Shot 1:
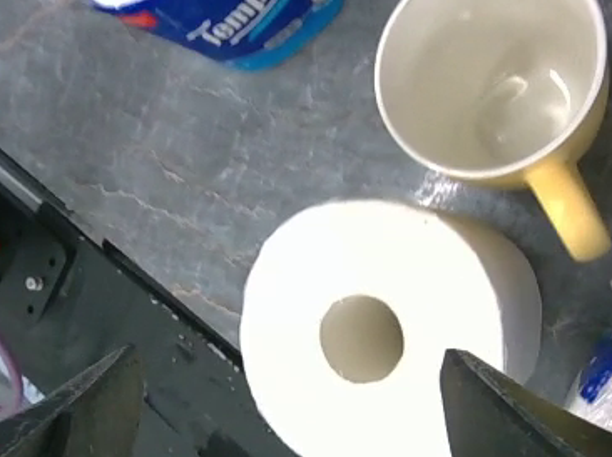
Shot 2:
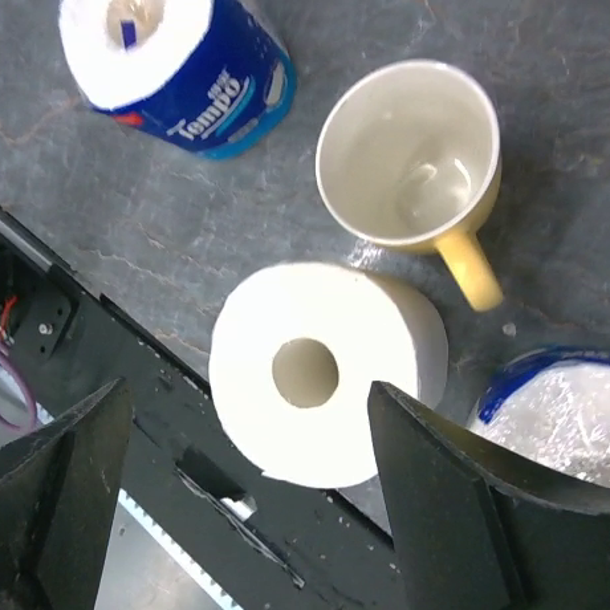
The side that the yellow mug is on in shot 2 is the right.
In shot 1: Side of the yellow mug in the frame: right.
